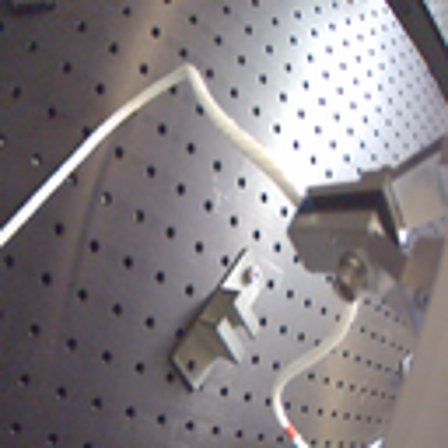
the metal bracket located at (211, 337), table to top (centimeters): 2.8
